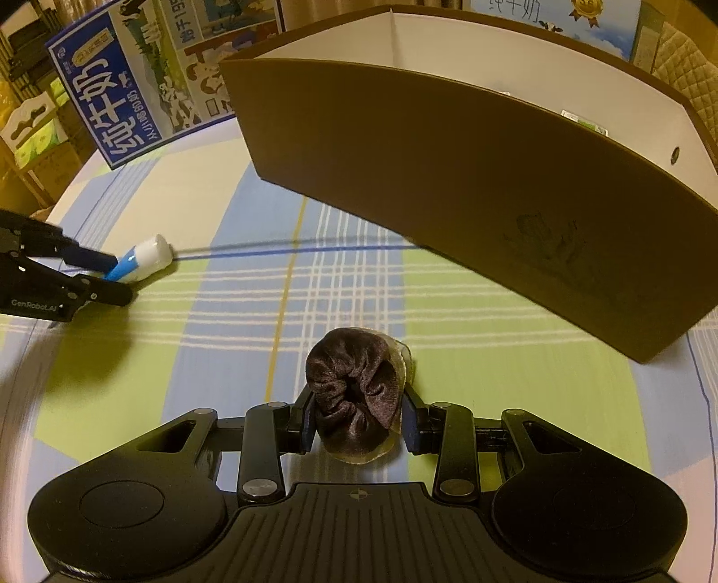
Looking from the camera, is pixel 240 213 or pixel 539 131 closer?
pixel 539 131

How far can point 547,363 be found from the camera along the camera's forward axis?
0.568 ft

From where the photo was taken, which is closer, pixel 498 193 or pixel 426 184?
pixel 498 193

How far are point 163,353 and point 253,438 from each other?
16.4 cm

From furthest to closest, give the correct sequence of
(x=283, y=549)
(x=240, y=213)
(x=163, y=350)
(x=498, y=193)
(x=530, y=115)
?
(x=240, y=213) > (x=163, y=350) > (x=498, y=193) > (x=530, y=115) > (x=283, y=549)

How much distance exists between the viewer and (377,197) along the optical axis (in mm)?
211

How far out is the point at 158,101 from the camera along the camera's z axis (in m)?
0.298

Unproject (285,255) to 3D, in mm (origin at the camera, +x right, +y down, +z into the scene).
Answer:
(-52, -39, 233)

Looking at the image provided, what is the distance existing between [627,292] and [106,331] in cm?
35.5

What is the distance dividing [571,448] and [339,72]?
18.4 cm

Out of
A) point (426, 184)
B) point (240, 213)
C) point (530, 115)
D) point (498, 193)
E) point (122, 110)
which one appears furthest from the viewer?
point (122, 110)

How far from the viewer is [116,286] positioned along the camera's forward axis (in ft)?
0.693

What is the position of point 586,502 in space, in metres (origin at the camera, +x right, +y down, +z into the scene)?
(0.043, 0.036, 0.045)

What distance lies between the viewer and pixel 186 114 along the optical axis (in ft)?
1.084

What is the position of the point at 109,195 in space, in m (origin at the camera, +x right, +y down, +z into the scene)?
(-0.309, -0.143, 0.314)

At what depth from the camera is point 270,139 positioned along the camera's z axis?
0.731 feet

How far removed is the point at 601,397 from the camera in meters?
0.156

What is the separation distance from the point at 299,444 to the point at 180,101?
1.379 ft

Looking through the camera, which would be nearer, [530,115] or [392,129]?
[530,115]

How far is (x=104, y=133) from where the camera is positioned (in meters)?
0.296

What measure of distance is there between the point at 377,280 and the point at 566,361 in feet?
0.425

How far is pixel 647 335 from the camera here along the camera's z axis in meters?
0.142

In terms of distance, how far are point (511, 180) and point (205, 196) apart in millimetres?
261
